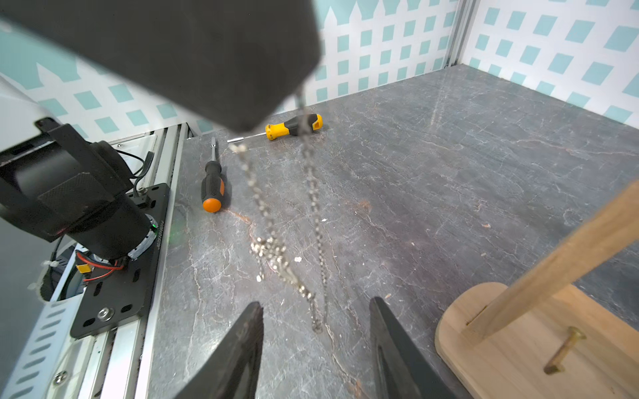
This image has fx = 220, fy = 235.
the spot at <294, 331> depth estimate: 21.0 centimetres
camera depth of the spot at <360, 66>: 58.7 centimetres
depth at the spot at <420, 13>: 56.2 centimetres
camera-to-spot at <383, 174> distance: 34.1 centimetres
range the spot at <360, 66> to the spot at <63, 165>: 59.6 centimetres
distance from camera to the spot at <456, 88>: 50.4 centimetres
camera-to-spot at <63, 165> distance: 18.3 centimetres
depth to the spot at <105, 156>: 21.0 centimetres
